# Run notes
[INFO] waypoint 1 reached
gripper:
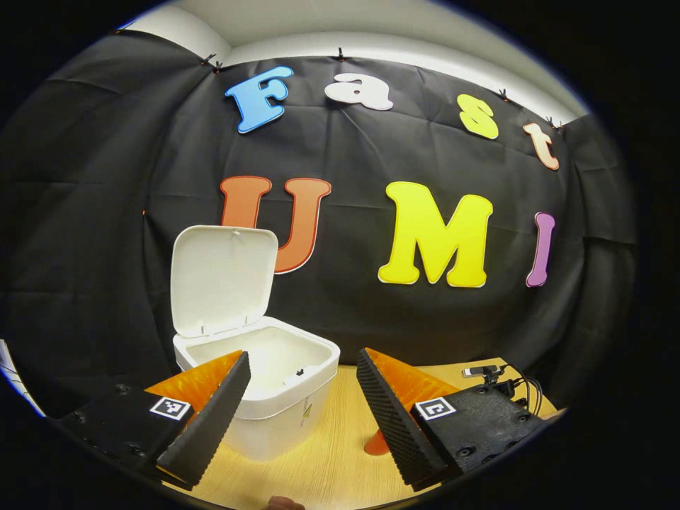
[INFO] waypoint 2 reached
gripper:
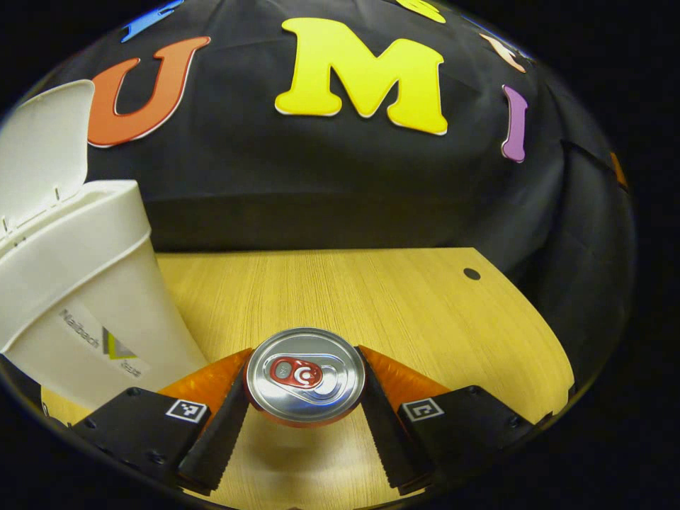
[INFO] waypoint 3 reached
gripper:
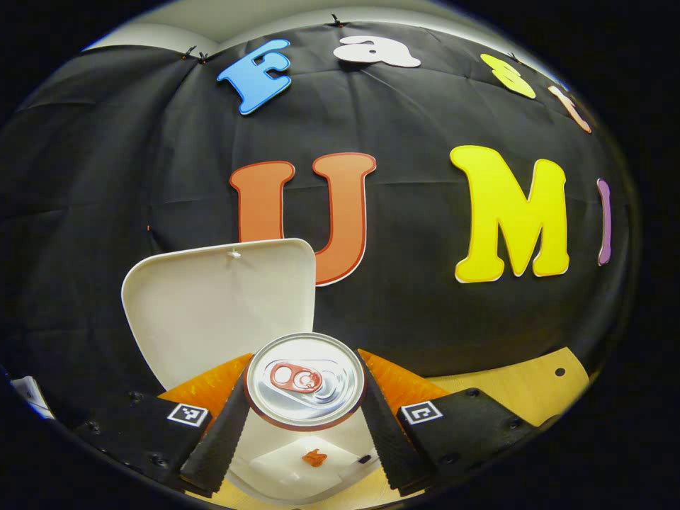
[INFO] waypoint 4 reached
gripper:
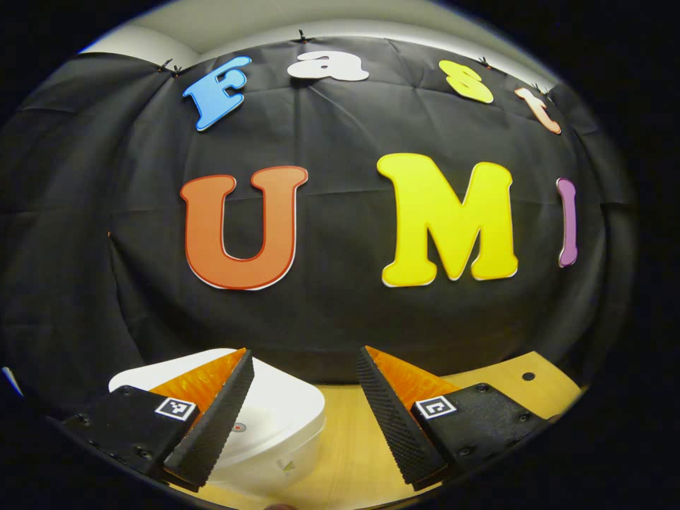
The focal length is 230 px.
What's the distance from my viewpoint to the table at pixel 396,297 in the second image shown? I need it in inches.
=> 17.7
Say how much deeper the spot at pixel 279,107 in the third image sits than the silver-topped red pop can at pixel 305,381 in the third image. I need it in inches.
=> 11.9
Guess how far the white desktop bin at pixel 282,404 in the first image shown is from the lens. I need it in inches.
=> 7.7
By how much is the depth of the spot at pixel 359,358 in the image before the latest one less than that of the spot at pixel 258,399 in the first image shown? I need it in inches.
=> 1.6
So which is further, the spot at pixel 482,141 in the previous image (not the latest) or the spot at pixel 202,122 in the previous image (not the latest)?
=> spot at pixel 202,122 in the previous image (not the latest)
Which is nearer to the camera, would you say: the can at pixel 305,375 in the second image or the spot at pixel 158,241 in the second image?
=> can at pixel 305,375 in the second image
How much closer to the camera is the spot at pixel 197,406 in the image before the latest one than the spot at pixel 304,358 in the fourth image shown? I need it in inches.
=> 15.0
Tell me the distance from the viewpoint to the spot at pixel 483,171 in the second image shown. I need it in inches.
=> 18.1
